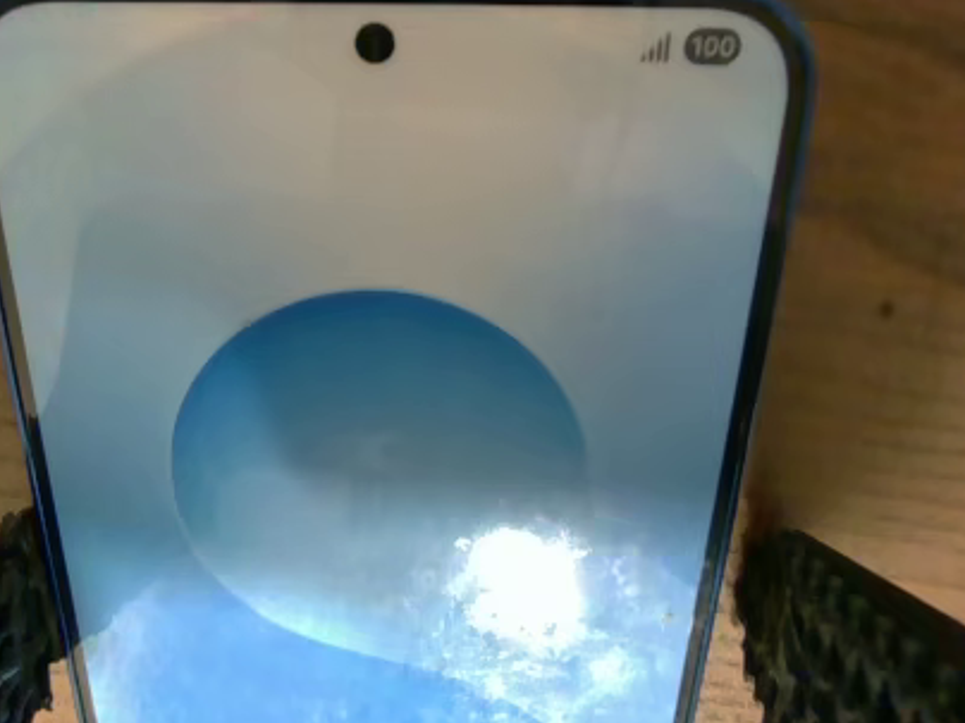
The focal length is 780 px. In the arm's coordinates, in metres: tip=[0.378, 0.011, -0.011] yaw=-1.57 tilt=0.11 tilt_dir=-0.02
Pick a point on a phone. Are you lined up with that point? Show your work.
Phone: pixel (385, 204)
Spot straight below the gripper: (402, 573)
Gap right in the image ≈ -0.001 m
Gap up in the image ≈ 0.048 m
Image right, in the arm's axes = (cos(yaw), sin(yaw)) = (cos(-1.57), sin(-1.57)) = (0.001, -1.000)
Image up, in the arm's axes = (-sin(yaw), cos(yaw)) = (1.000, 0.001)
Move = gap right × image right + gap up × image up = -0.001 × (0.001, -1.000) + 0.048 × (1.000, 0.001) = (0.048, 0.001) m
Target = tip + move = (0.378, 0.011) + (0.048, 0.001) = (0.426, 0.012) m
Distance to move = √(0.048² + 0.001²) = 0.048 m
Lined up (within 0.02 m)? 0.048 ≥ 0.02, so no
